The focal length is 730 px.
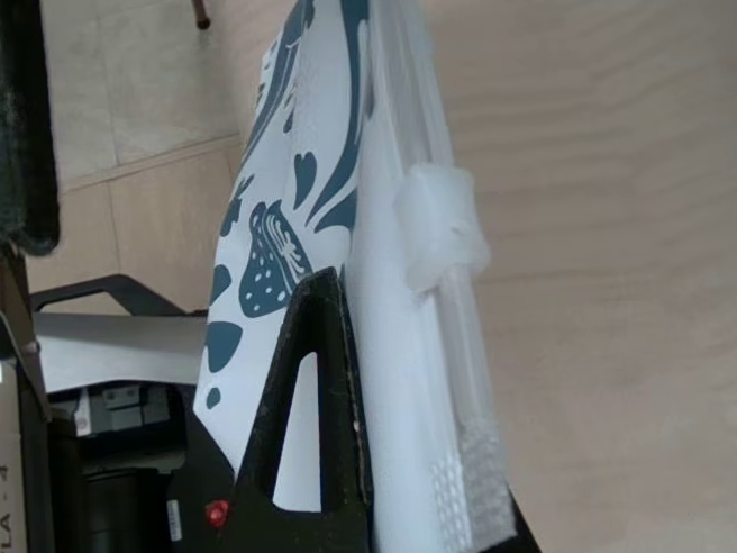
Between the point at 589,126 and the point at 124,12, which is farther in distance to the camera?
the point at 124,12

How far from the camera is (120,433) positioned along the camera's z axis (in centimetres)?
83.6

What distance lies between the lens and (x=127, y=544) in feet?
2.557

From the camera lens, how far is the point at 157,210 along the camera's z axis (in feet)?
3.966

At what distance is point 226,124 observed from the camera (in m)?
1.246

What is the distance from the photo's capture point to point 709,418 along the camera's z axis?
0.235 metres

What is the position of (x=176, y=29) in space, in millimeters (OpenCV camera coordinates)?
(-360, -460, 1342)

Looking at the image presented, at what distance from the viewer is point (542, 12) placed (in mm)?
290

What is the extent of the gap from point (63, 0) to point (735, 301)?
1.484 m

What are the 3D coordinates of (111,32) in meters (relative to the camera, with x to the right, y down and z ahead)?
(-0.494, -0.469, 1.364)

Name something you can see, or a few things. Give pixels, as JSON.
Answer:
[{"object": "bag", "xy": [339, 136]}]

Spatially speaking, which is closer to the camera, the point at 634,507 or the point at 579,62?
the point at 634,507

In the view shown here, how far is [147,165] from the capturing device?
124.3 cm

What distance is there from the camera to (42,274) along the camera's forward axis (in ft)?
3.910

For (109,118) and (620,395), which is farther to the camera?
(109,118)

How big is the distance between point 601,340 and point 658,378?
0.021 meters

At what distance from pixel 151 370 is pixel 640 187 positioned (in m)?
0.661
